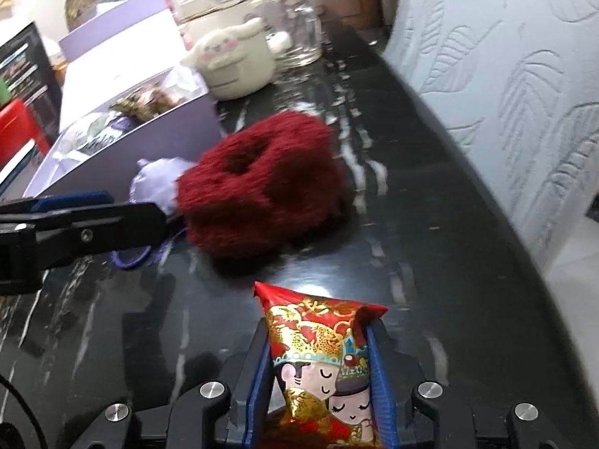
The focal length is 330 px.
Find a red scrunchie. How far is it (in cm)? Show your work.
Pixel: (270, 182)
Edges: (185, 222), (331, 155)
Size in the image = √((331 - 185)² + (222 - 155)²) = 161 px
Actual size ≈ 8.7 cm
Distance = focal length · actual size / size in the image = 330 · 8.7 / 161 = 17.8 cm
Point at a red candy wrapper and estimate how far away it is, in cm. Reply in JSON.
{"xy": [317, 342], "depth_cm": 9.8}
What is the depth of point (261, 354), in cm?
9.3
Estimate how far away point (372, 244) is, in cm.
17.3
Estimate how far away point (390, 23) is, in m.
3.13
